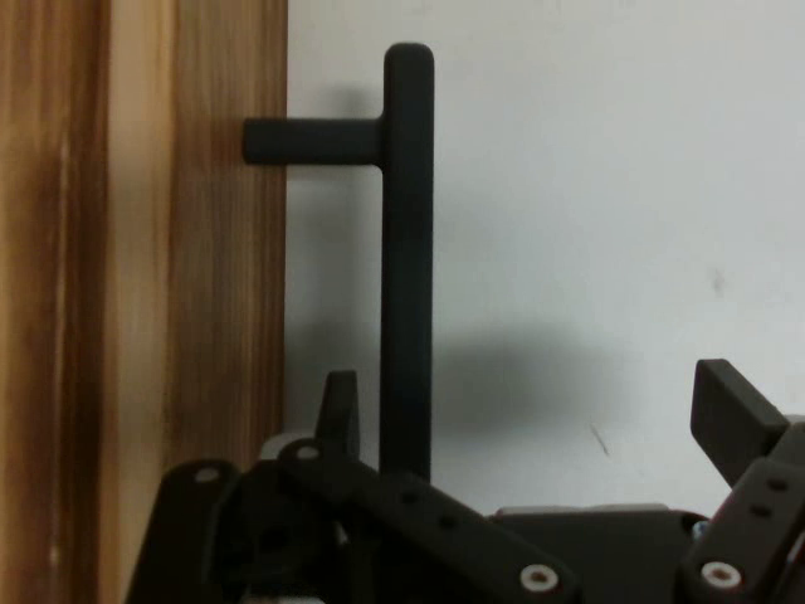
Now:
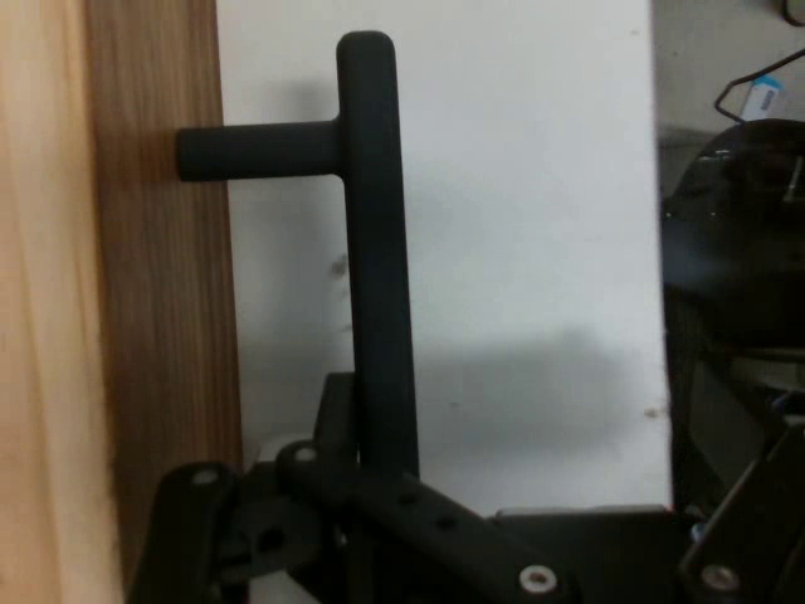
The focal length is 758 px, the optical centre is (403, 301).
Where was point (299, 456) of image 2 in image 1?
on the gripper
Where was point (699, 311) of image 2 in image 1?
out of view
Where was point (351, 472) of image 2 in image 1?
on the gripper
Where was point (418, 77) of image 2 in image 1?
out of view
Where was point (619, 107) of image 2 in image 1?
out of view
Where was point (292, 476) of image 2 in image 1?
on the gripper
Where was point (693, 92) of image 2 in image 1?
out of view
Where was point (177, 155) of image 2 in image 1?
moved
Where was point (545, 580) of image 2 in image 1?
on the gripper
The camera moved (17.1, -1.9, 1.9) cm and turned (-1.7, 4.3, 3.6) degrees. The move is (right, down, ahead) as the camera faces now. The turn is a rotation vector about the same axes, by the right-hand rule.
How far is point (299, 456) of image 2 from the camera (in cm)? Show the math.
In image 1: it moves with the camera, so can't triangulate
Depth ≈ 13.5 cm
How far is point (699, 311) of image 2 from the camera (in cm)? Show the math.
In image 1: out of view, so can't triangulate
Depth ≈ 65.3 cm
